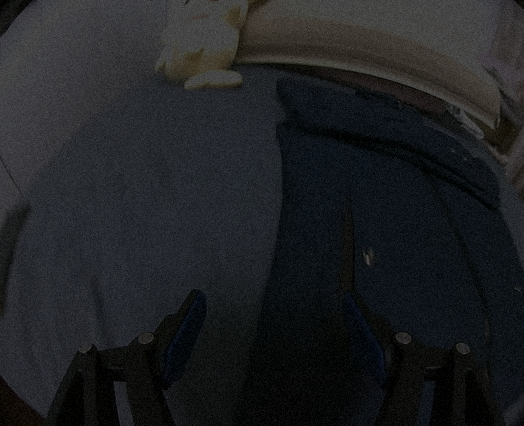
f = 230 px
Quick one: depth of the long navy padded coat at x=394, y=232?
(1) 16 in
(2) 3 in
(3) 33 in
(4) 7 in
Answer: 4
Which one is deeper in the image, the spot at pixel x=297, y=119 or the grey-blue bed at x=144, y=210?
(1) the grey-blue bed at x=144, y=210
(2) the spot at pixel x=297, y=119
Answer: 2
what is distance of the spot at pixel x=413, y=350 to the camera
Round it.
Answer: 2 in
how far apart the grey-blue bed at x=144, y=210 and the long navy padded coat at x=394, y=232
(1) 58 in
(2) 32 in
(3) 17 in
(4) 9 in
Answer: 4
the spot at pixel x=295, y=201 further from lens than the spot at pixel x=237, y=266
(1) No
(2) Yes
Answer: 2
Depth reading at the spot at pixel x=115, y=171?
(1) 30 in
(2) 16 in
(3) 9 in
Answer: 3
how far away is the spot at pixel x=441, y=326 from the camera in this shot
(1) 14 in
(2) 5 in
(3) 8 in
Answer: 2
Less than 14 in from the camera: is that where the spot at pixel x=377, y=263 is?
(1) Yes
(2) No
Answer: 1
